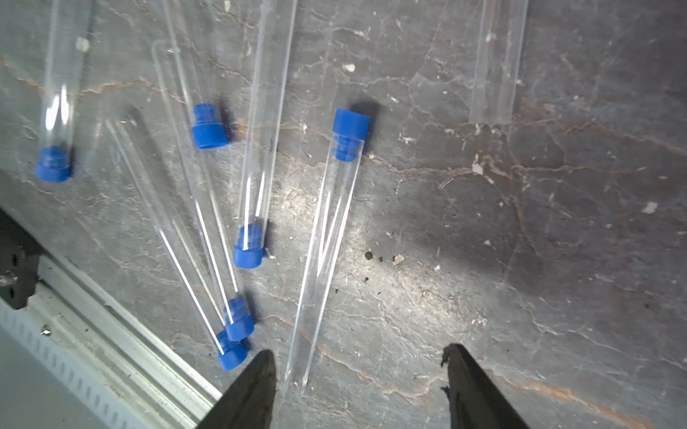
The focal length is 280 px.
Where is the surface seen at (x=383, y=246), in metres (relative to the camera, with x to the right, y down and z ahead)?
(0.021, 0.015, 0.143)

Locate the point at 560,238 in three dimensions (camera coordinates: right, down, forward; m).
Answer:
(0.093, 0.010, 0.115)

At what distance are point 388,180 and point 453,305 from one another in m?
0.07

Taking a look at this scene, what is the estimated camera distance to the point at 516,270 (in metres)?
0.12

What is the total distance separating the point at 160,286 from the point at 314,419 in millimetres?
136

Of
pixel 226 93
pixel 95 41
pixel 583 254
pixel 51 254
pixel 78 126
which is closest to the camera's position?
pixel 583 254

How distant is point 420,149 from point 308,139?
2.22 inches

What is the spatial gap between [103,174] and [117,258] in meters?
0.06

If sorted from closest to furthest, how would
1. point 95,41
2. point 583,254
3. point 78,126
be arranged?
point 583,254, point 95,41, point 78,126

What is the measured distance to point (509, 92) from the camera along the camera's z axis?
0.11 meters

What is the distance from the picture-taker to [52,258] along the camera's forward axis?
0.800 ft

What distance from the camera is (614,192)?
0.346 ft

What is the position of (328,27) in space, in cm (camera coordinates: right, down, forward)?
(-0.7, -8.0, 13.0)

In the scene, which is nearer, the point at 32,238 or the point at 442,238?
the point at 442,238

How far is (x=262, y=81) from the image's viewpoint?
0.474 feet

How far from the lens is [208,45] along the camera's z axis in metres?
0.15

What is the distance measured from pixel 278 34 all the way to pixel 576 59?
0.13 m

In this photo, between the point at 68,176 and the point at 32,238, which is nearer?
the point at 68,176

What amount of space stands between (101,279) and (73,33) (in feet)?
0.52

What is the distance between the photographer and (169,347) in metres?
0.22

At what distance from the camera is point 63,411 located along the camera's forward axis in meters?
0.29

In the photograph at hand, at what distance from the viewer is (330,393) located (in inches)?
6.90
